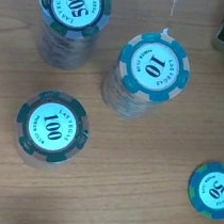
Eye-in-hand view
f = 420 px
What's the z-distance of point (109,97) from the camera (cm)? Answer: 27.8 centimeters
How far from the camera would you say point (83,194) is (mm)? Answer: 287 millimeters
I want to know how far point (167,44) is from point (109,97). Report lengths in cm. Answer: 5.7 centimeters
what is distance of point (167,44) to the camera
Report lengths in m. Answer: 0.241 meters
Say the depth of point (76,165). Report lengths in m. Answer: 0.289 meters
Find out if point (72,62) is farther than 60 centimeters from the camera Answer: nope
